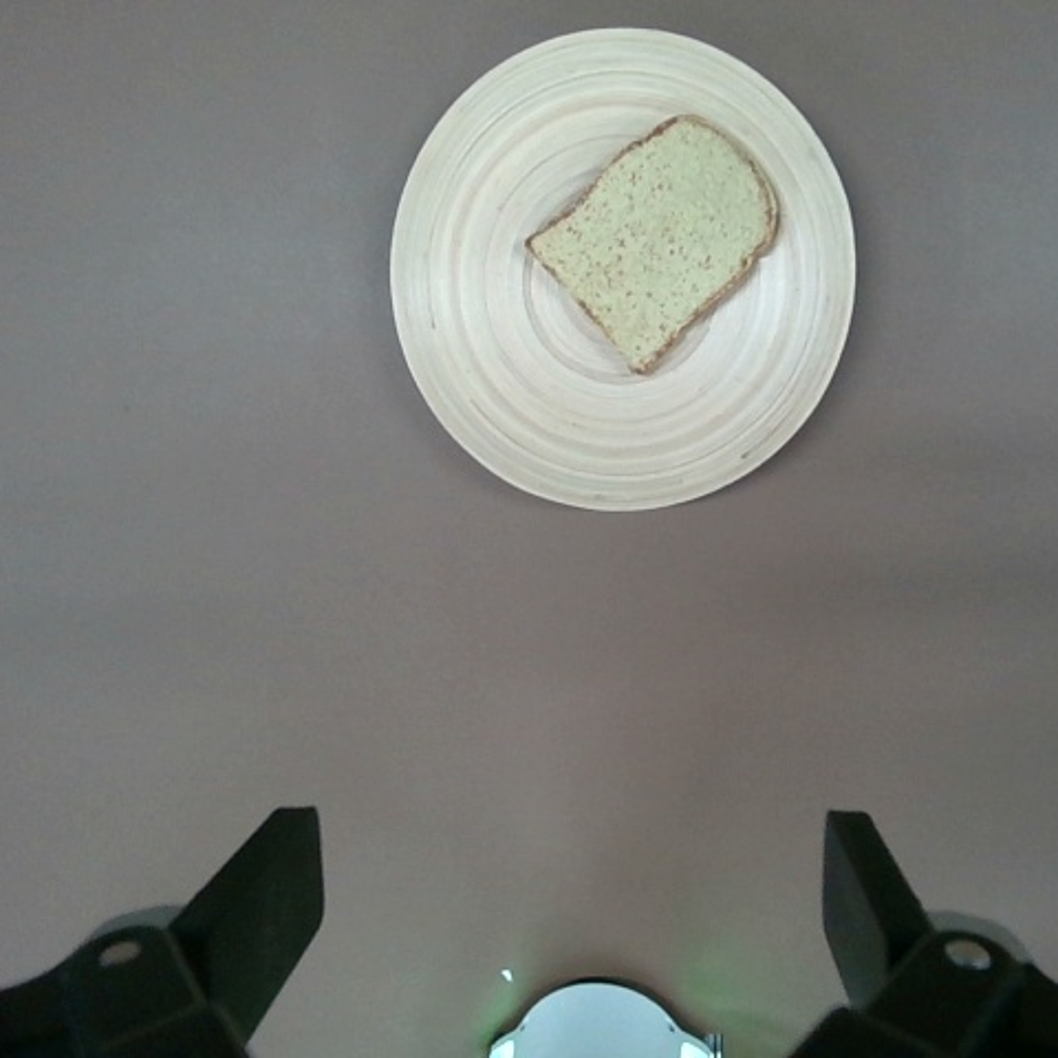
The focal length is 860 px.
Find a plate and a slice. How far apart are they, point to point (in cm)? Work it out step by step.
Plate: pixel (519, 375), depth ≈ 59.2 cm
Slice: pixel (671, 230), depth ≈ 55.0 cm
Difference in the image plane ≈ 13.4 cm
Depth difference = 59.2 - 55.0 = 4.2 cm
Straight-line distance = √(difference in the image plane² + depth difference²) = √(13.4² + 4.2²) = 14.0 cm
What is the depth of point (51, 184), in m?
0.593
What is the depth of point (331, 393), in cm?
61.8
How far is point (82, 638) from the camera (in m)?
0.670
